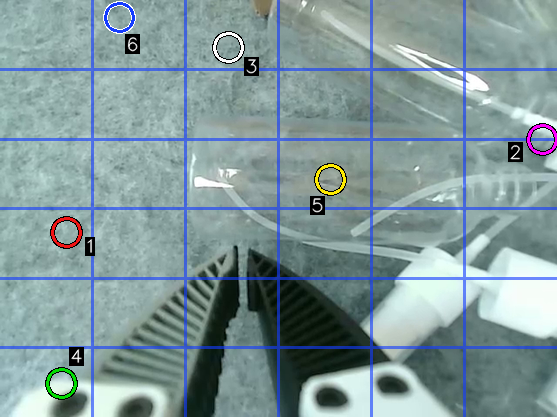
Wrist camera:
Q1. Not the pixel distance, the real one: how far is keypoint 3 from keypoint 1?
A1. 11.0 cm

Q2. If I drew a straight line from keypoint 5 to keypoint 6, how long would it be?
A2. 13.2 cm

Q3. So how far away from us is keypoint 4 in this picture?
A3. 7.4 cm

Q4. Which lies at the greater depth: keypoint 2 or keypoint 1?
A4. keypoint 1

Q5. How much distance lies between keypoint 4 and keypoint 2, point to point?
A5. 17.3 cm

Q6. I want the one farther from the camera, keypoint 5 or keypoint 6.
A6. keypoint 6

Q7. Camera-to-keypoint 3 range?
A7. 17.9 cm

